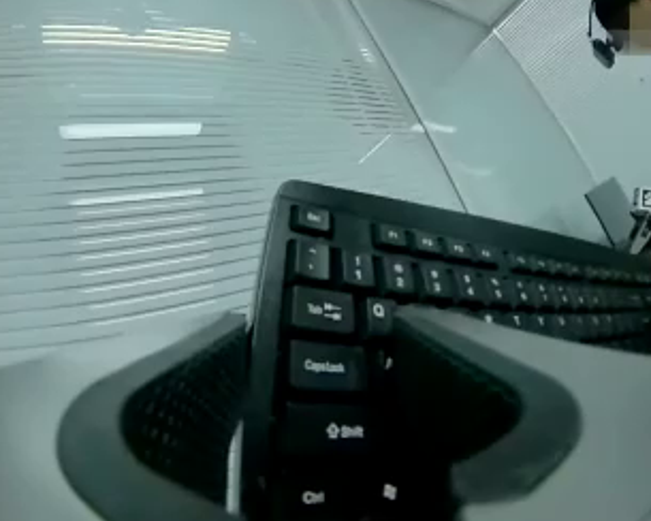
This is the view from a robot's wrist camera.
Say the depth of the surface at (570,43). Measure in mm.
In camera coordinates, the surface at (570,43) has a depth of 1139 millimeters.

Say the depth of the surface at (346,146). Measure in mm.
In camera coordinates, the surface at (346,146) has a depth of 639 millimeters.

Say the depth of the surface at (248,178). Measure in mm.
In camera coordinates, the surface at (248,178) has a depth of 509 millimeters.

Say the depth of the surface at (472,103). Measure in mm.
In camera coordinates, the surface at (472,103) has a depth of 958 millimeters.

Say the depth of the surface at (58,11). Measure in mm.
In camera coordinates, the surface at (58,11) has a depth of 383 millimeters.

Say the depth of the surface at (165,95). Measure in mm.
In camera coordinates, the surface at (165,95) has a depth of 470 millimeters.

